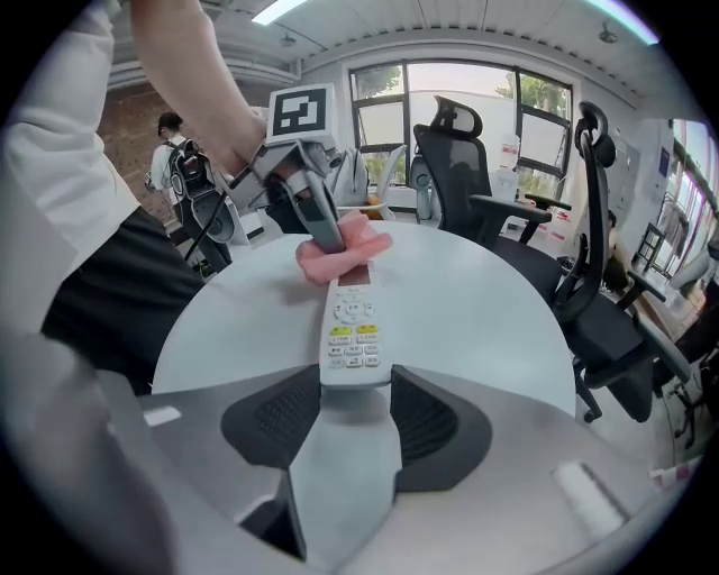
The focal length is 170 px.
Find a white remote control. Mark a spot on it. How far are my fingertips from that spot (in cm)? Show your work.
Where the fingertips would meet: pixel (348, 365), depth ≈ 10.7 cm
White remote control: pixel (355, 359), depth ≈ 11.4 cm
Ahead = object depth - fingertip depth = 11.4 - 10.7 = 0.7 cm
Right of the fingertips ≈ 0.5 cm
Down from the fingertips ≈ 0.0 cm
Straight-line distance = √(ahead² + right² + down²) = √(0.7² + 0.5² + 0.0²) = 0.9 cm
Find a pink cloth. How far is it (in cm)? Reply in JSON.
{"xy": [363, 243], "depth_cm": 19.1}
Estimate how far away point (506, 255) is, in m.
0.632
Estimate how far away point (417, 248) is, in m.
0.263
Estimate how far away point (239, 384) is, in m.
0.067
